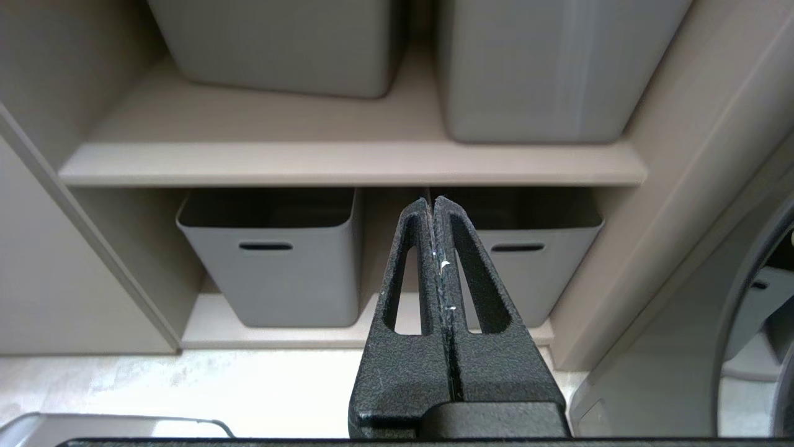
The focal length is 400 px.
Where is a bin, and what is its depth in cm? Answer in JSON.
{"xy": [274, 236], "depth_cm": 57.7}
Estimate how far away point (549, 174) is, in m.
0.499
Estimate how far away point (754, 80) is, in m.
0.363
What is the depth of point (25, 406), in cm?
70.6
